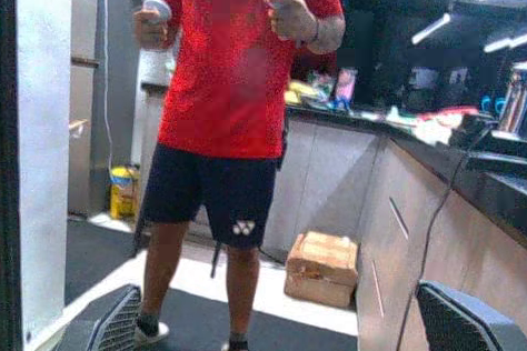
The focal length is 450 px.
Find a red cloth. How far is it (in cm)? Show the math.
Position in the image: (224, 110)
Endpoints: (177, 68), (289, 68)
Apparent size = 289 − 177 = 112 px
True size ≈ 28.9 cm
Distance from the camera = focal length × true size ÷ apparent size = 450 × 28.9 ÷ 112 = 116.1 cm
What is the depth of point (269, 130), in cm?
117.2
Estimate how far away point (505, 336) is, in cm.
8.1
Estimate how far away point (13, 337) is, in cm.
112.0
